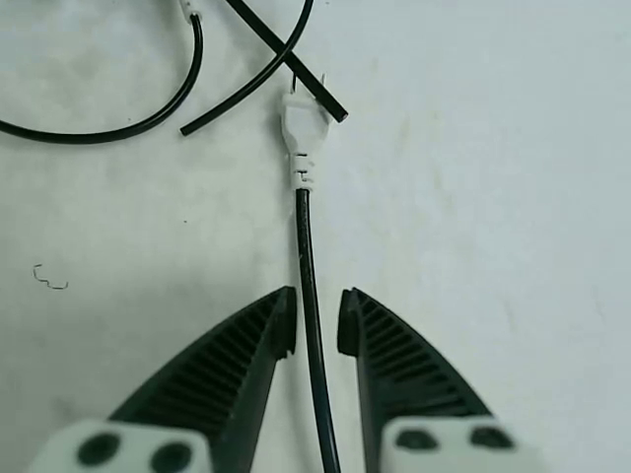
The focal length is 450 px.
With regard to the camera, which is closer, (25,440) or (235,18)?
(25,440)

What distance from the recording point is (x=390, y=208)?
18.7 cm

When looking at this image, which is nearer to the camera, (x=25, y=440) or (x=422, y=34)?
(x=25, y=440)

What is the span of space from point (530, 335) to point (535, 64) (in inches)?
5.53

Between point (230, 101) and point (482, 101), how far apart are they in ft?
0.399

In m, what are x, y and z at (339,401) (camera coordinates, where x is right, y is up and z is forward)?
(0.010, -0.061, 0.159)

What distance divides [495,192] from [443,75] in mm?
63

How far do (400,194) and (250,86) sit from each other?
7.6 cm

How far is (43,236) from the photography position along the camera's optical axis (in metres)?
0.154

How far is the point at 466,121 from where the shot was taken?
211 mm

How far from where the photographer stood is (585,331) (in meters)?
0.190

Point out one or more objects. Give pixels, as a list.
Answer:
- black cable [308,256]

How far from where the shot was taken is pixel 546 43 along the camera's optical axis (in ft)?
0.785

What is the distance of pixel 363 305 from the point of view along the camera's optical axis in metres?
0.121

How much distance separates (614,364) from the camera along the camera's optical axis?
0.617 feet

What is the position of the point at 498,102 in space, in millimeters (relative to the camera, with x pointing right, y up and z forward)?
(91, 62, 219)

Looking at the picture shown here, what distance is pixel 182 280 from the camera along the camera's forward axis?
0.159 m
